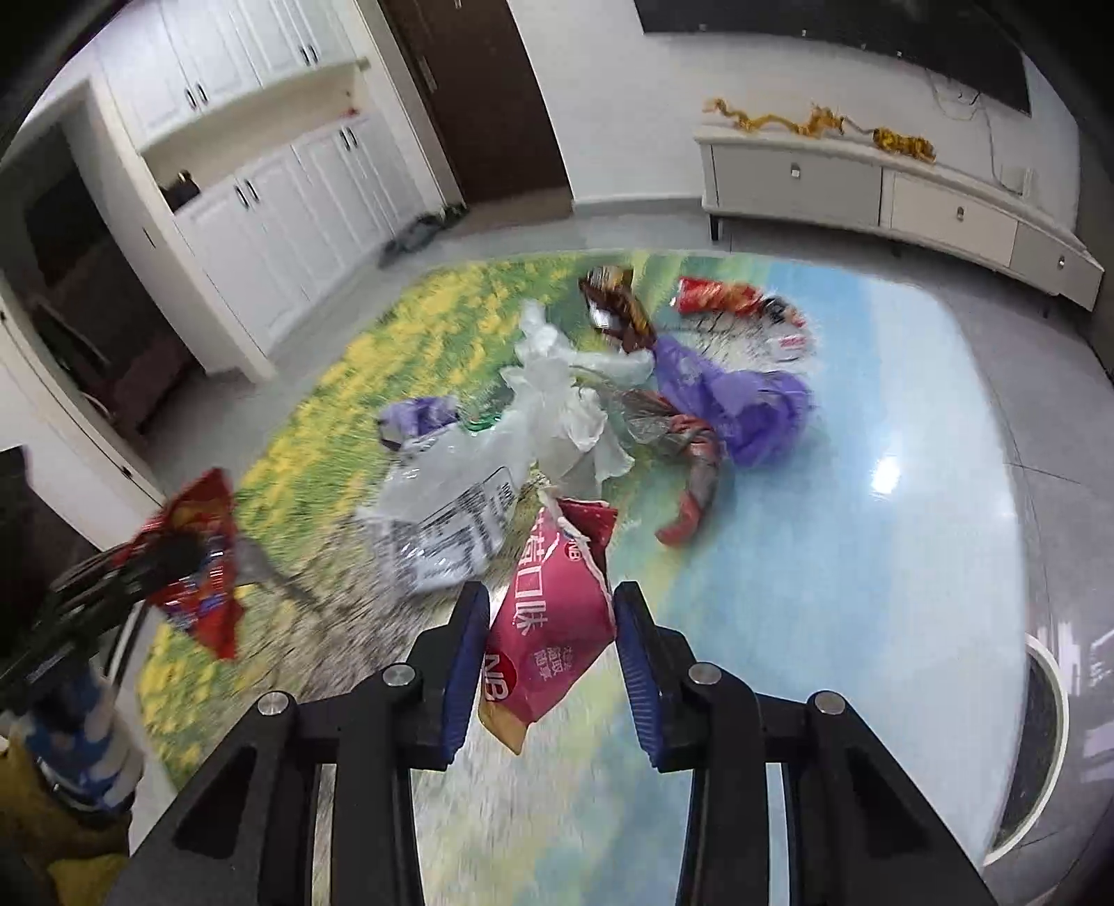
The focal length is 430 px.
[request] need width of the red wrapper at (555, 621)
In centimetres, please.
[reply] 3.0 centimeters
